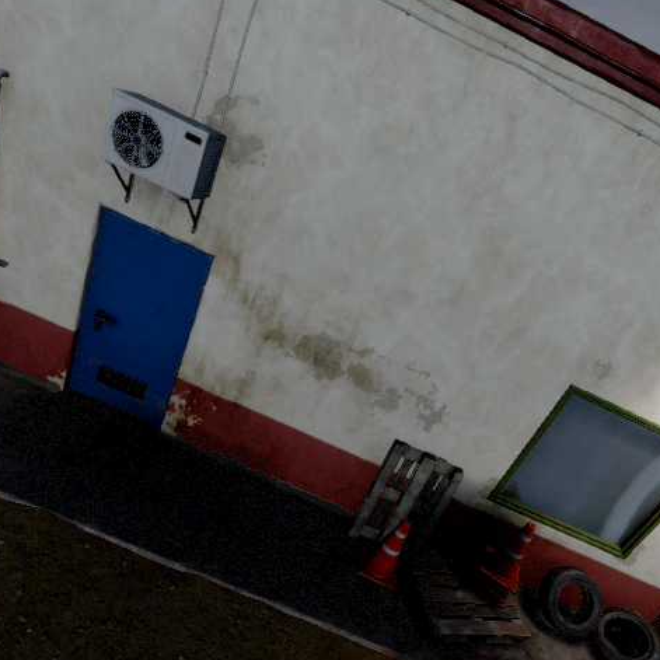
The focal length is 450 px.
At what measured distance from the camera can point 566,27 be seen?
126 inches

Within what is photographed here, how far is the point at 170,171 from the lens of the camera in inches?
146

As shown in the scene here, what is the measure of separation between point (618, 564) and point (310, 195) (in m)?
5.22

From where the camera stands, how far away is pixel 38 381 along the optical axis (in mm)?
5188

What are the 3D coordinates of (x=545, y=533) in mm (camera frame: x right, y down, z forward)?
(2441, 2295, 4793)

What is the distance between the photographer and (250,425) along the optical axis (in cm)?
495

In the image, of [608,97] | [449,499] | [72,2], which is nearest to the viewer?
[608,97]

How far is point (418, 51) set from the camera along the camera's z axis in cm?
348

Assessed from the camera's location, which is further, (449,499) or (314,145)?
(449,499)

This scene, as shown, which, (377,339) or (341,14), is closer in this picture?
(341,14)

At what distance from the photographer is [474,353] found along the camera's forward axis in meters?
4.23

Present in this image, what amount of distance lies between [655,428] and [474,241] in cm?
260

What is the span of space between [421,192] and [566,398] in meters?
2.42

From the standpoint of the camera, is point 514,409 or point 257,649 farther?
point 514,409

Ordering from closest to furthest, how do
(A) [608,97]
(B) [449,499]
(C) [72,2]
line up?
(A) [608,97], (C) [72,2], (B) [449,499]

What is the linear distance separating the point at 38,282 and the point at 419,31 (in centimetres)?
423

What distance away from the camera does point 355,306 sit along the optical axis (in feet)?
14.0

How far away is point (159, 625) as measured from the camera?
3427 mm

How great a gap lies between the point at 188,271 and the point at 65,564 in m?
2.66

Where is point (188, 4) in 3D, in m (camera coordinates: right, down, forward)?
(-1.08, -2.51, 3.67)

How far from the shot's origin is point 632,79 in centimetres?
324

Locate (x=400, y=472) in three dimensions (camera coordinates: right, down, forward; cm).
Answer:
(77, 155, 474)

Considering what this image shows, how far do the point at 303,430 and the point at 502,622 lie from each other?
285cm
